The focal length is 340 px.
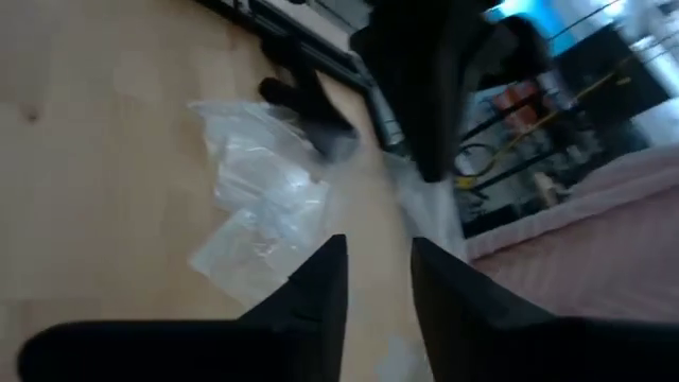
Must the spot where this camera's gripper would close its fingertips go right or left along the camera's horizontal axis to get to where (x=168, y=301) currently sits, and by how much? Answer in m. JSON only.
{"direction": "left", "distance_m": 0.143}

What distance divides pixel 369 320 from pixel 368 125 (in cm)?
36.8

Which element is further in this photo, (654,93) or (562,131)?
(562,131)

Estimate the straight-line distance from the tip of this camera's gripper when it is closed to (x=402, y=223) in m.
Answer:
0.48

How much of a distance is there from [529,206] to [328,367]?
231.2 cm

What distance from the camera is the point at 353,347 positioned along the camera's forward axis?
0.38 metres

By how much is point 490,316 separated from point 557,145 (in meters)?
2.97

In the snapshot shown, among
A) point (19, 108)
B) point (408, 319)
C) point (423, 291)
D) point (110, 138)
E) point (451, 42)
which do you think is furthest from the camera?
point (408, 319)

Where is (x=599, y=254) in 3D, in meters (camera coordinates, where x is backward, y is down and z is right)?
(-0.893, 0.160, 0.672)

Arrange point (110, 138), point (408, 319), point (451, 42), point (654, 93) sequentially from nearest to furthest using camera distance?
point (451, 42)
point (110, 138)
point (408, 319)
point (654, 93)

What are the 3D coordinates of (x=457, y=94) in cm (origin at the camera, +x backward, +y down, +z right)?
(-16.5, -4.7, 5.5)

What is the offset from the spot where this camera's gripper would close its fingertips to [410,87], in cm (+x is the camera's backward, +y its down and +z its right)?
(-5.8, -6.9, 2.2)

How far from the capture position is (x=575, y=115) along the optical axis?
244.4 centimetres

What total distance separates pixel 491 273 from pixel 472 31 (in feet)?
3.35

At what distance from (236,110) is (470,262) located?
0.92 m

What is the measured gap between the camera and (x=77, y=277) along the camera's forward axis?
227mm

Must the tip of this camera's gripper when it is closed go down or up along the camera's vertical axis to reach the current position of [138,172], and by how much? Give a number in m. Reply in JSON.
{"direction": "up", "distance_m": 0.036}

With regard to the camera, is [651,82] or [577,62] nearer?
[651,82]

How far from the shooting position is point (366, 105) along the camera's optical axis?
68.4cm

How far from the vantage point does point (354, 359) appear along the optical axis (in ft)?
1.22

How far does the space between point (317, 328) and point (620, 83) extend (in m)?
3.00

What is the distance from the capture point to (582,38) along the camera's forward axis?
2503 mm

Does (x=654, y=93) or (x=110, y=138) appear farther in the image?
(x=654, y=93)

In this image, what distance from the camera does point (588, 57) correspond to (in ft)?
7.99

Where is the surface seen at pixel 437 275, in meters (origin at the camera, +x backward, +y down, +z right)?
(-0.080, 0.019, 0.022)

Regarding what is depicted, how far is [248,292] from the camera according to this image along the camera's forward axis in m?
0.31

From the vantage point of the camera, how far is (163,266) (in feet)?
0.89
